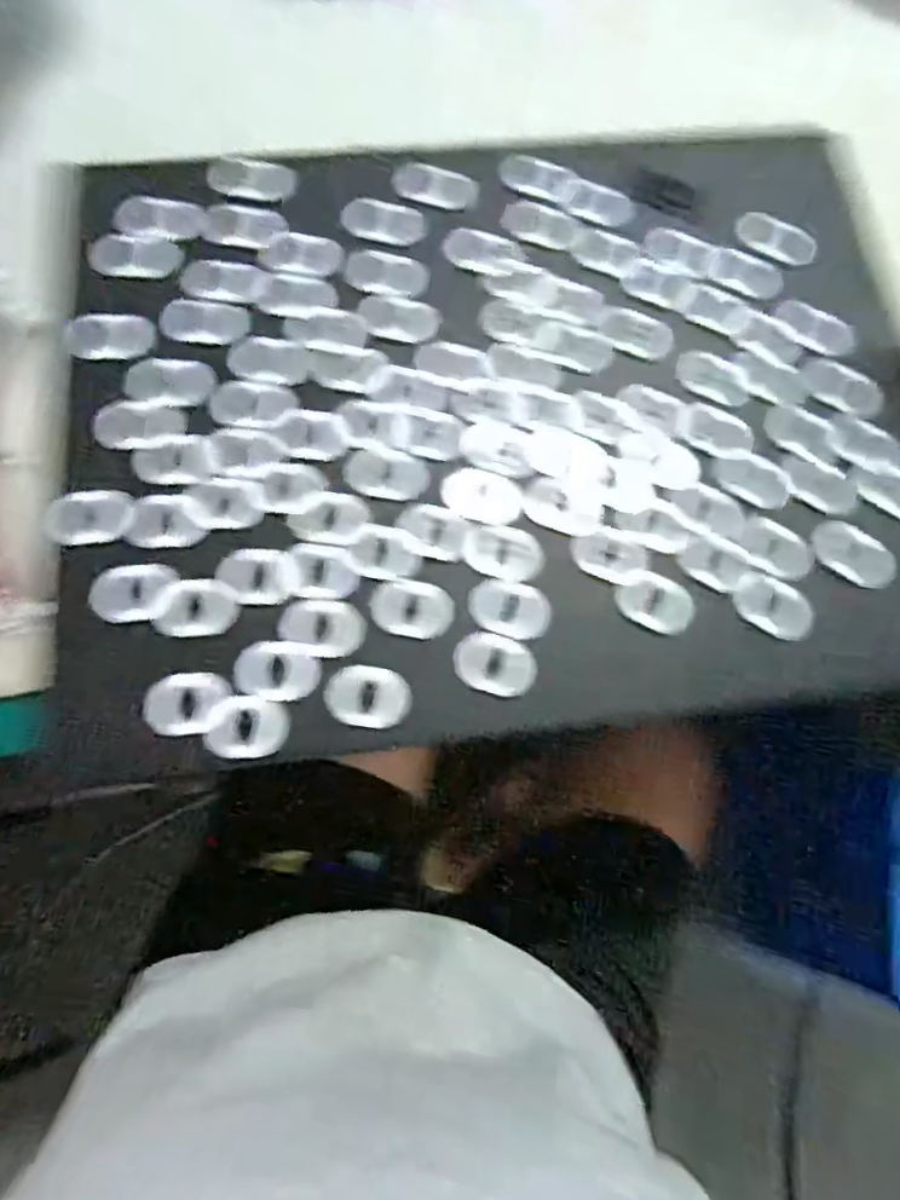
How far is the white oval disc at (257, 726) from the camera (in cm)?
32.8
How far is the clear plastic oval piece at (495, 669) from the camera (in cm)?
33.8
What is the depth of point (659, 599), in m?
0.348
